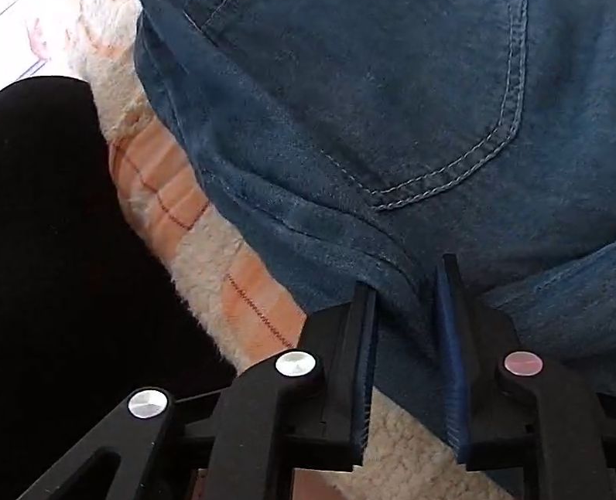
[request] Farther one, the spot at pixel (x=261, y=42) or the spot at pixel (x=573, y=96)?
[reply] the spot at pixel (x=261, y=42)
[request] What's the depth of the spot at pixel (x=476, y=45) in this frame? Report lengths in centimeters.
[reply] about 13.5 cm
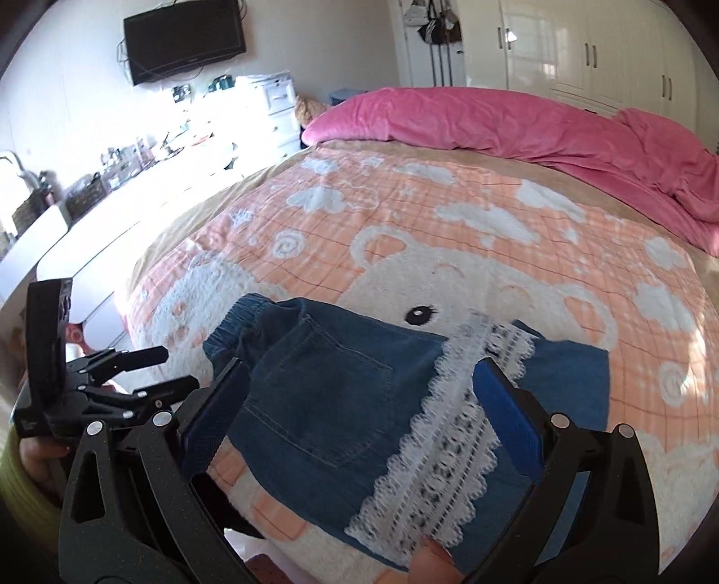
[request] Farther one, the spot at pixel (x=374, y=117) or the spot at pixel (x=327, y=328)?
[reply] the spot at pixel (x=374, y=117)
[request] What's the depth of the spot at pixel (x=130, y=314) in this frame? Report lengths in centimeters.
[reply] about 35.8 cm
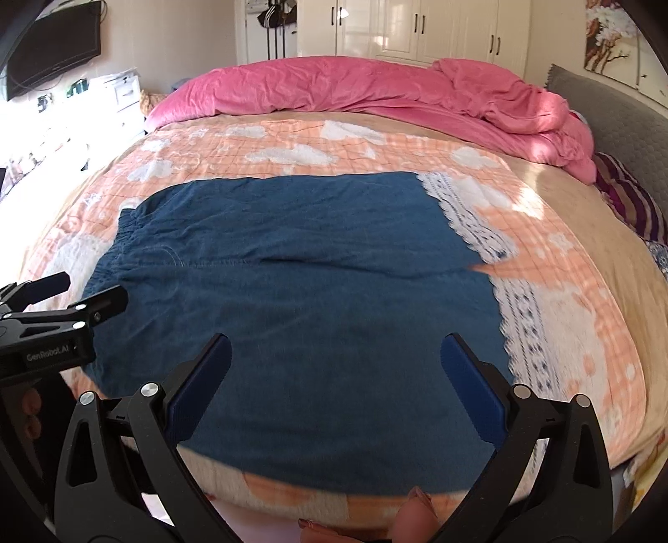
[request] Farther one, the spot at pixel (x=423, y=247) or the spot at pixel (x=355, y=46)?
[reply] the spot at pixel (x=355, y=46)
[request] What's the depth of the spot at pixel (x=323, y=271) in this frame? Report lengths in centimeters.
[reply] about 23.6 cm
